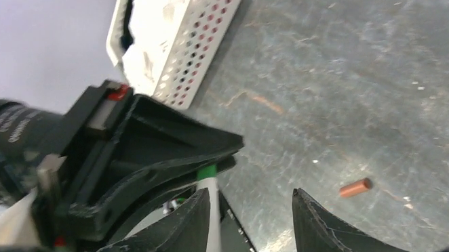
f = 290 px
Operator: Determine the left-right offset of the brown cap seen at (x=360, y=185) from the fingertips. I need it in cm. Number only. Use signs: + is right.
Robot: 11.1
